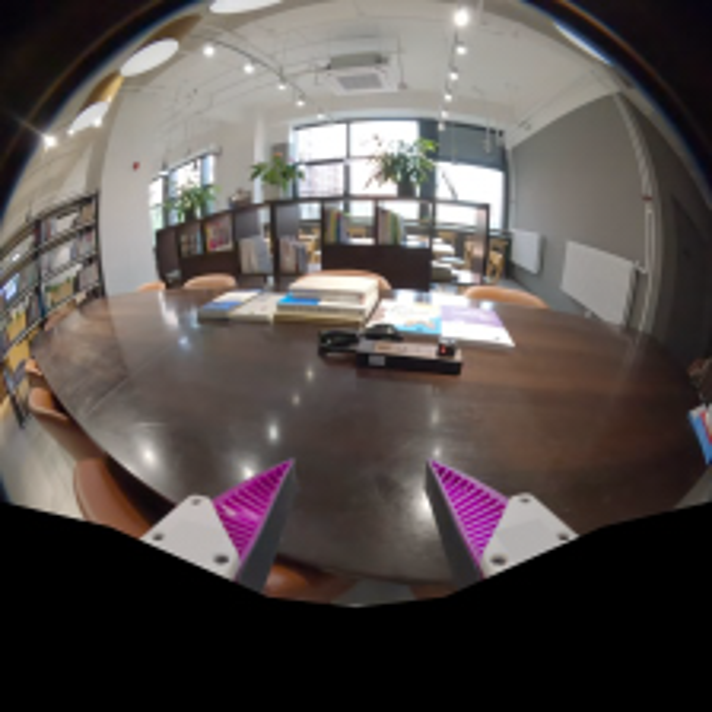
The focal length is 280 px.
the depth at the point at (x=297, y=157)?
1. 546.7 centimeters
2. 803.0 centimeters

1.

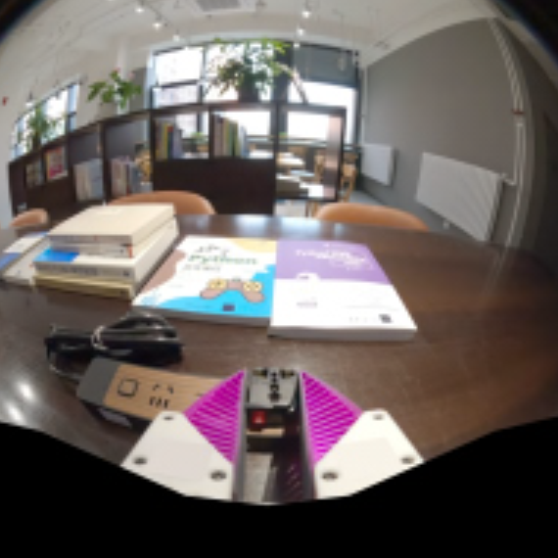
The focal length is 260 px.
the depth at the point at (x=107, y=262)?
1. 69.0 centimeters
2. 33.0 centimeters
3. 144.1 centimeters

2.

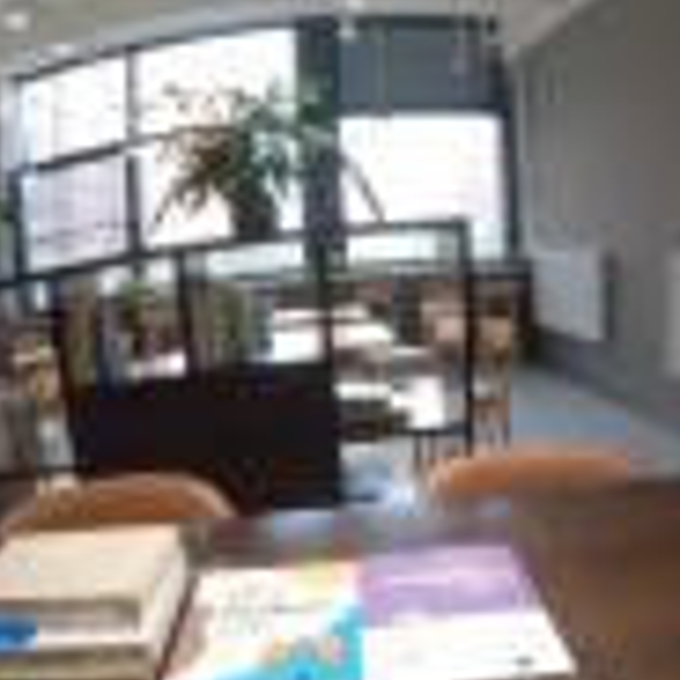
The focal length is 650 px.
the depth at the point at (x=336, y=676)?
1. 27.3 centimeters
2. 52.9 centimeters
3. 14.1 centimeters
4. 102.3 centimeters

2.

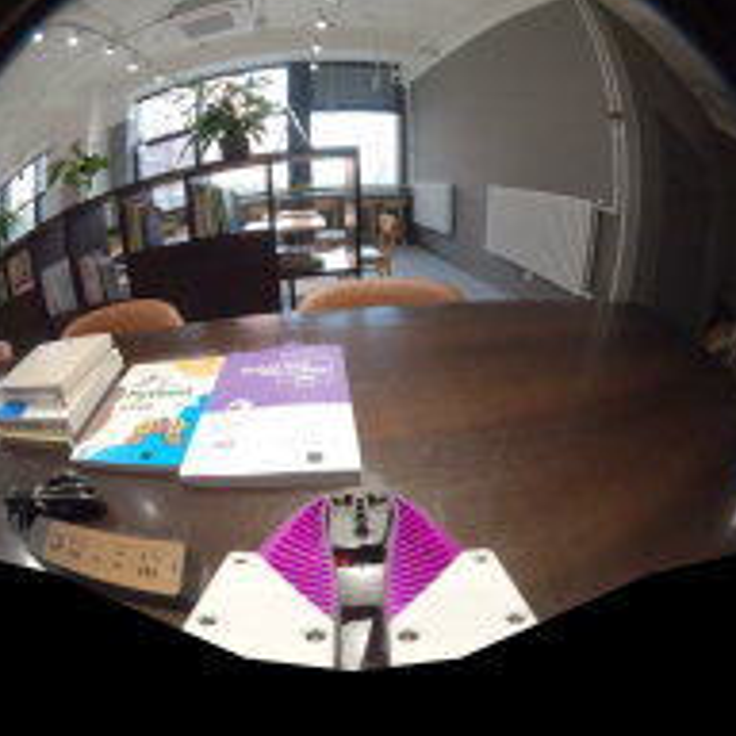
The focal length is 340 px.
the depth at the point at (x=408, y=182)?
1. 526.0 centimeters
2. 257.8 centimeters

1.

